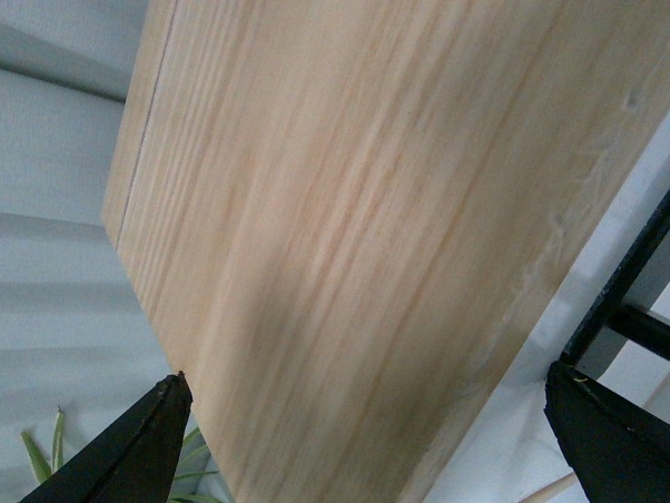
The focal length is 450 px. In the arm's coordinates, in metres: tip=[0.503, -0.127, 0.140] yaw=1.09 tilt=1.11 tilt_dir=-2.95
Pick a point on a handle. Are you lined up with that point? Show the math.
Handle: pixel (626, 289)
Spot straight below the gripper: (352, 366)
Gap right in the picture ≈ 0.047 m
Gap up in the picture ≈ 0.016 m
Picture right, in the arm's axes = (cos(yaw), sin(yaw)) = (cos(1.09), sin(1.09)) = (0.462, 0.887)
Picture up, in the arm's axes = (-sin(yaw), cos(yaw)) = (-0.887, 0.462)
Move = gap right * picture right + gap up * picture up = 0.047 * (0.462, 0.887) + 0.016 * (-0.887, 0.462) = (0.008, 0.049) m
Goal = tip + move = (0.503, -0.127) + (0.008, 0.049) = (0.511, -0.078) m
Distance to move = sqrt(0.008^2 + 0.049^2) = 0.050 m
Lined up (within 0.02 m)? 0.050 >= 0.02, so no
